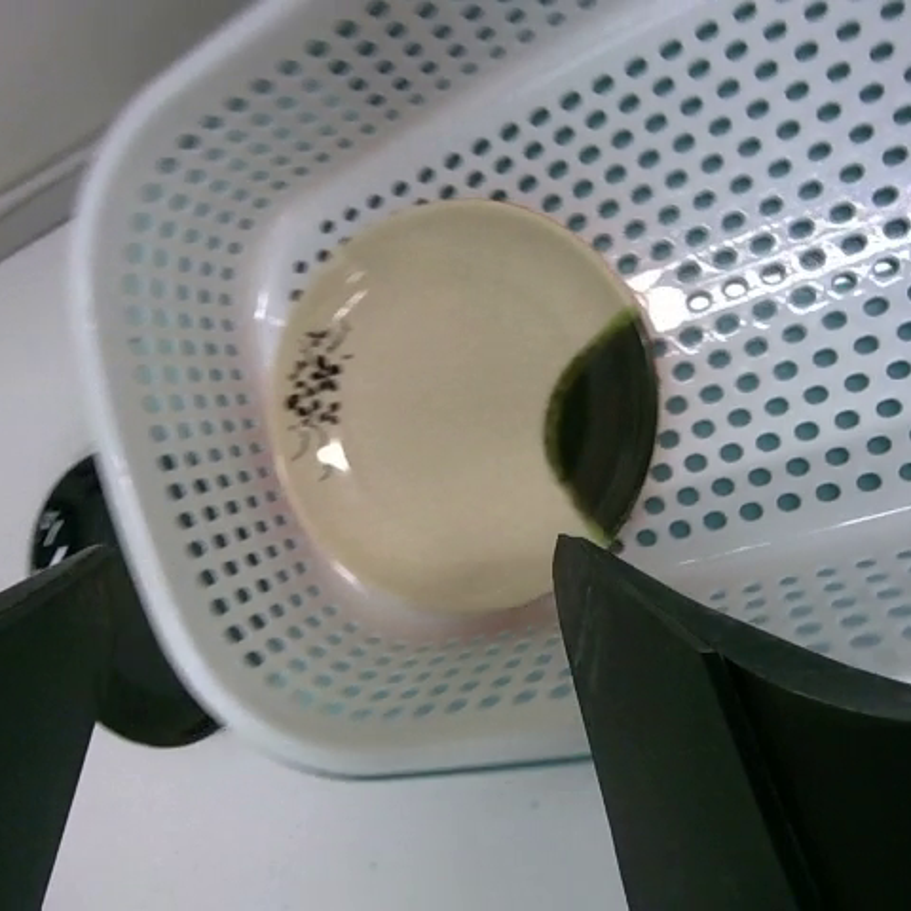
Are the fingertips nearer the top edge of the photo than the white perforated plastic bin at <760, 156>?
no

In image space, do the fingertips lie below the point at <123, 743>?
no

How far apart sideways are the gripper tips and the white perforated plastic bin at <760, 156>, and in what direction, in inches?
right by 5.4 inches

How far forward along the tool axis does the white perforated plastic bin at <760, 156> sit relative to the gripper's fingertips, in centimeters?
15.4 centimeters

